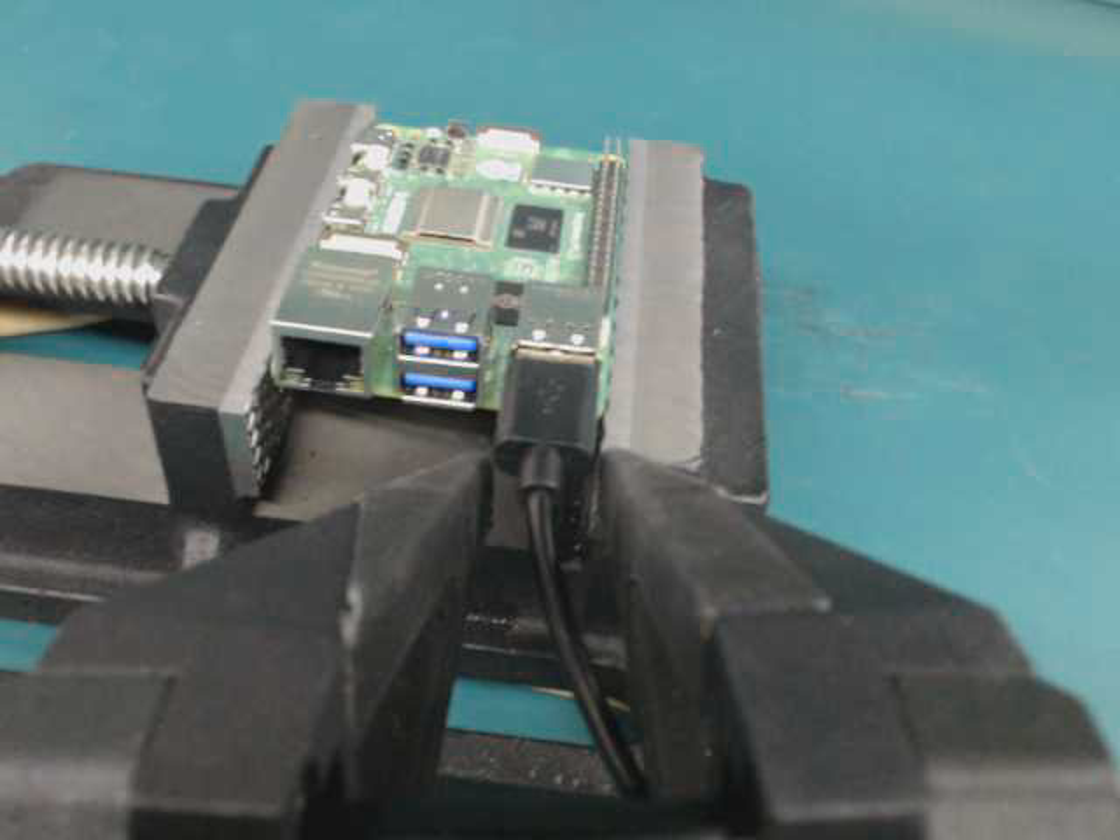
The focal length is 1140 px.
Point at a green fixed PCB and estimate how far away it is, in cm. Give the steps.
Location: (464, 249)
Edges: (306, 252), (615, 280)
Span in the image = √((615 - 306)² + (280 - 252)²) = 310 px
Physical span ≈ 5.7 cm
Distance from the camera = focal length · physical span / span in the image = 1140 · 5.7 / 310 = 21.0 cm
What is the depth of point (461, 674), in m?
0.211
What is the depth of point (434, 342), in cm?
17.8
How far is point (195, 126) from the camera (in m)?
0.341
